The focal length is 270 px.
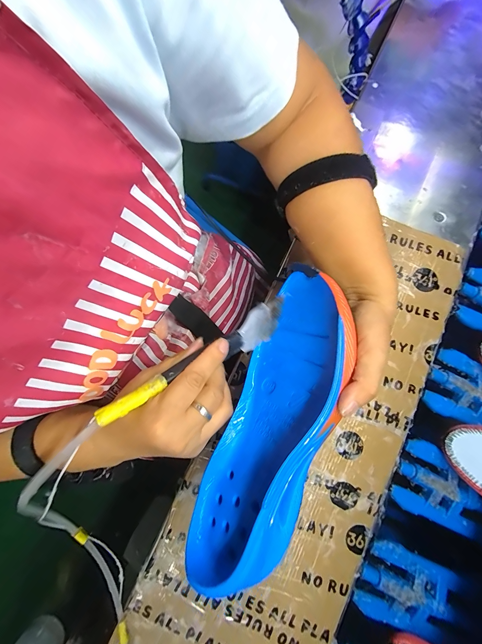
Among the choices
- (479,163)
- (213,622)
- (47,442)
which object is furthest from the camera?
(479,163)

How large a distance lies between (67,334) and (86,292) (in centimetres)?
3.3

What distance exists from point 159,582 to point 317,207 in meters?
0.449

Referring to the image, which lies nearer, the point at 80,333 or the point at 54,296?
the point at 54,296

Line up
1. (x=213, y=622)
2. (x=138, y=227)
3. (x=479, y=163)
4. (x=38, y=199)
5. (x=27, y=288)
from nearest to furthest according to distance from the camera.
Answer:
(x=38, y=199), (x=27, y=288), (x=138, y=227), (x=213, y=622), (x=479, y=163)

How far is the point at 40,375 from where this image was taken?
18.3 centimetres

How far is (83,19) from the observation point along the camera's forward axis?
11.1 centimetres

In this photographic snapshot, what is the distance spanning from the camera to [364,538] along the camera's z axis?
32.4 centimetres

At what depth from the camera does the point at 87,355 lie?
19.7cm

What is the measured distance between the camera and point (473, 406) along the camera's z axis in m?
0.388

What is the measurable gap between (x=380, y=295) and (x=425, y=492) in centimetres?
33.2

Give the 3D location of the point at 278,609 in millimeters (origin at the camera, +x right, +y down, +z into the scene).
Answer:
(44, 338, 314)

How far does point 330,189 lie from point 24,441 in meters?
0.329

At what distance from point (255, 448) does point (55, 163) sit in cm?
24.0

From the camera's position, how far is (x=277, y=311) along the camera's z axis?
0.824ft

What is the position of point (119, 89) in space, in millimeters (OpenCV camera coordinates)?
(-60, -115, 132)

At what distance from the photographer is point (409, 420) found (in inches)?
13.49

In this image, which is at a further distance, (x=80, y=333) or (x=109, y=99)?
(x=80, y=333)

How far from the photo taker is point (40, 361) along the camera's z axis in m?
0.179

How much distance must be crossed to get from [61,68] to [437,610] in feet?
2.050

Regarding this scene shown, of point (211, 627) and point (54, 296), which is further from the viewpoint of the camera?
point (211, 627)

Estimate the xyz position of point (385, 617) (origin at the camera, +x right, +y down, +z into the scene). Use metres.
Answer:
(0.190, 0.387, 0.349)

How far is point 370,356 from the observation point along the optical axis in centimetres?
19.6
